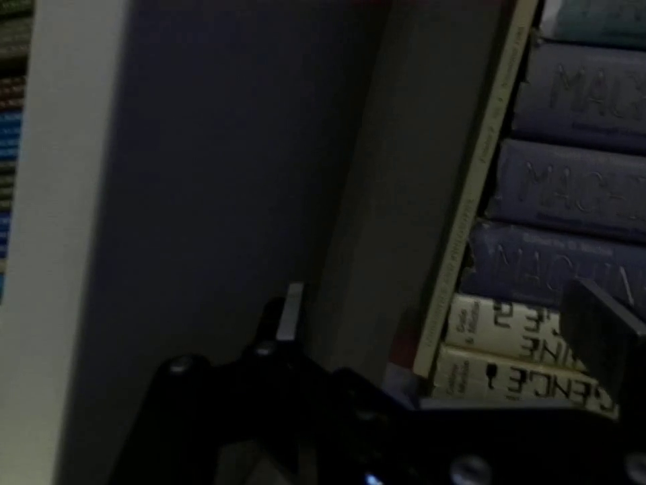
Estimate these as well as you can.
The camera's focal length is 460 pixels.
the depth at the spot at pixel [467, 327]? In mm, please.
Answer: 235
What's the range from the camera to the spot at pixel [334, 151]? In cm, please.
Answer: 33.2
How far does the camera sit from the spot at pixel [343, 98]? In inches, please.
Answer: 12.3
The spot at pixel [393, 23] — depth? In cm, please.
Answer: 37.2
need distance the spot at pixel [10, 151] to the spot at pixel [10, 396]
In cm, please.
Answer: 18.2
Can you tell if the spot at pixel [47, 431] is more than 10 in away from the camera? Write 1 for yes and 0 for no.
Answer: 0
